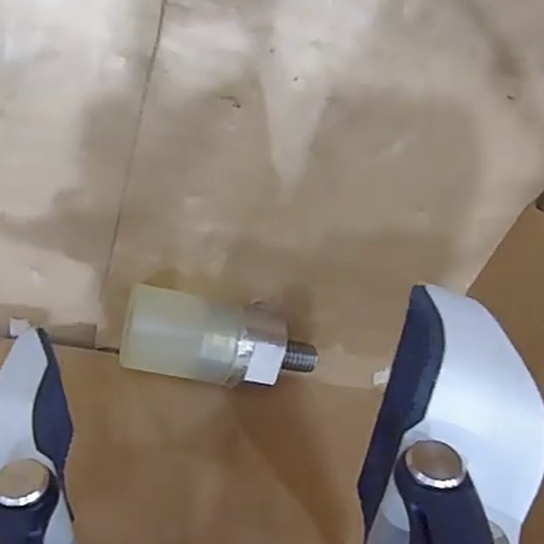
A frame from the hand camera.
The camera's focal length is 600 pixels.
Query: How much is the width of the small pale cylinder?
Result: Width-wise, the small pale cylinder comes in at 2.4 cm.
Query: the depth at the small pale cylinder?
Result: From the viewpoint of this photo, the small pale cylinder is 17.2 cm away.
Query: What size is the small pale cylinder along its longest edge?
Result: The maximum extent of the small pale cylinder is roughly 6.1 cm.
